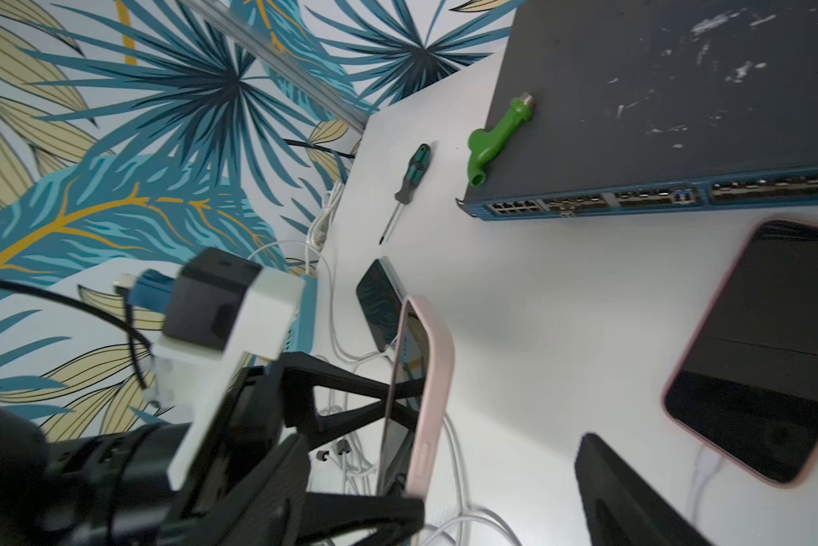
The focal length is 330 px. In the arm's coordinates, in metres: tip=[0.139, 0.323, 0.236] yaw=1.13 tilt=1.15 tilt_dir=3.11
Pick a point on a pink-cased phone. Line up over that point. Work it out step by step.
Pink-cased phone: pixel (777, 217)
Spot straight below the gripper: (647, 464)
Gap right in the image ~ 0.126 m
Gap up in the image ~ 0.141 m
Image right, in the arm's axes = (cos(yaw), sin(yaw)) = (cos(1.13), sin(1.13)) = (0.427, 0.904)
Image up, in the arm's axes = (-sin(yaw), cos(yaw)) = (-0.904, 0.427)
Move = gap right * image right + gap up * image up = 0.126 * (0.427, 0.904) + 0.141 * (-0.904, 0.427) = (-0.074, 0.174) m
Goal = tip + move = (0.139, 0.323) + (-0.074, 0.174) = (0.065, 0.497) m
Length of the move = sqrt((-0.074)**2 + 0.174**2) = 0.189 m
Lined up already (within 0.02 m)? 0.189 >= 0.02, so no
